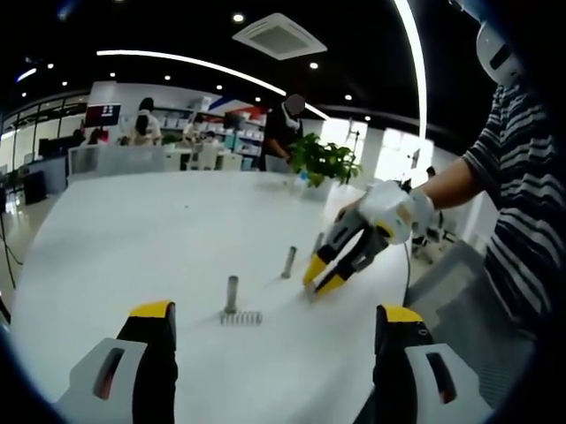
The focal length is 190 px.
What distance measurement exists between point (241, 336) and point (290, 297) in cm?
10.4

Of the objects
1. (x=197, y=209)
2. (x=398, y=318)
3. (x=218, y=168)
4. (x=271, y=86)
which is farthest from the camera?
(x=271, y=86)

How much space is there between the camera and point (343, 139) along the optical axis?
483.3cm

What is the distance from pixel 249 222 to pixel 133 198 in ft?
1.382

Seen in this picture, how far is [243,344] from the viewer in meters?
0.177

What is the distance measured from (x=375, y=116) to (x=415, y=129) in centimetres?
115.1

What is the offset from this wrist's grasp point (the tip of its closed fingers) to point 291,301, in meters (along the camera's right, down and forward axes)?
(0.014, 0.064, 0.144)

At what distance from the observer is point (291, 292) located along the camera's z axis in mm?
280

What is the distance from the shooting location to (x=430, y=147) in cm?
321.4

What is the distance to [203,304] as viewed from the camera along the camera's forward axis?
219 millimetres

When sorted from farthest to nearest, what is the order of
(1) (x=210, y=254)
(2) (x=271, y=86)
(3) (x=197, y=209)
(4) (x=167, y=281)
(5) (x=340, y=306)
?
(2) (x=271, y=86) → (3) (x=197, y=209) → (1) (x=210, y=254) → (5) (x=340, y=306) → (4) (x=167, y=281)

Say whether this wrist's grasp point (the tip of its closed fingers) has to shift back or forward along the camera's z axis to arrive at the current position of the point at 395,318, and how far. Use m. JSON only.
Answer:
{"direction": "back", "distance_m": 0.037}

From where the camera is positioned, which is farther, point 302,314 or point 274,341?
point 302,314

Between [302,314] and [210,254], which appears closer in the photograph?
[302,314]

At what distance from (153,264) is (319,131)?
19.320 ft

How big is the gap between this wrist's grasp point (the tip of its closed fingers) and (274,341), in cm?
11.4

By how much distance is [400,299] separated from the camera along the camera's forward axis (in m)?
0.288

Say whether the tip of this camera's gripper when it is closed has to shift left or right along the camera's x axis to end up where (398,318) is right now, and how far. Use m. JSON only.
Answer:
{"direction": "right", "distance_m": 0.062}

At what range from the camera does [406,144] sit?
3753 mm

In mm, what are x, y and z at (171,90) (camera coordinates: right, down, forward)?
(-2843, -3390, 3424)

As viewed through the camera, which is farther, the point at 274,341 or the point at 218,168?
the point at 218,168

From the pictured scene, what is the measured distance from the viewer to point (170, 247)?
1.028 feet

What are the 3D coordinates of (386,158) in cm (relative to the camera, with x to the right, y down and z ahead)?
(281.5, -161.9, 420.2)

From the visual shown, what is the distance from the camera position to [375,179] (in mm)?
4463

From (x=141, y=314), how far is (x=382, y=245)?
27.7 cm

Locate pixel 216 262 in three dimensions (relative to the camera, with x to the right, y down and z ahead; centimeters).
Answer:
(-11.1, 7.6, 31.0)

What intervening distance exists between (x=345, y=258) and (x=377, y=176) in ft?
16.405
